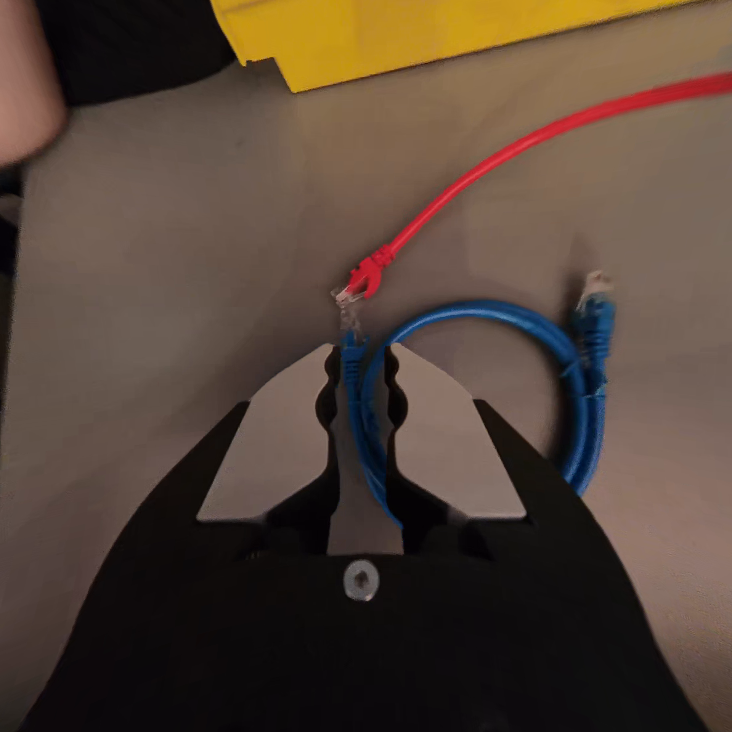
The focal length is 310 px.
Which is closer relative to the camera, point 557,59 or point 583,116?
point 583,116

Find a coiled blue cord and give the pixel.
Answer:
(515, 317)

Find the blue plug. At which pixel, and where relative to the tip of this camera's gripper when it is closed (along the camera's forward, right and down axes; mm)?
(350, 352), offset (11, -6, 0)

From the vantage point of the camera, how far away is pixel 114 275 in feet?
0.67

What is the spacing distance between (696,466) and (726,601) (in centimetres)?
5.4

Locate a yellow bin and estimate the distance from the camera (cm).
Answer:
(435,31), 16.7 cm

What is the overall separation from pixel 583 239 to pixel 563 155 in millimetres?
49

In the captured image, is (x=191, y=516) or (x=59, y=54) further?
(x=59, y=54)

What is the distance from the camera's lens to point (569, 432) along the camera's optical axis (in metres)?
0.15

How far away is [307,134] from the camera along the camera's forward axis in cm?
19.4

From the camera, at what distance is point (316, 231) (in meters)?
0.18

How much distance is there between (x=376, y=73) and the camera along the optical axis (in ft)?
0.61

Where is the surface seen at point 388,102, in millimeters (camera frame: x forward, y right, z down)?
(187, 14, -161)

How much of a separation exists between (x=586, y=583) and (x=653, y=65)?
0.25m

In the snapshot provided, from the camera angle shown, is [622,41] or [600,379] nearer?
[600,379]

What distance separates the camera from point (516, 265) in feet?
0.53

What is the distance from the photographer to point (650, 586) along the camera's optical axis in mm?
133

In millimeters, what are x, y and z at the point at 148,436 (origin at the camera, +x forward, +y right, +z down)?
(184, -130, 42)

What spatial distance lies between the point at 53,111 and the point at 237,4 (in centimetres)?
17.2

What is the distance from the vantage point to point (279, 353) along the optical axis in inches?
7.00
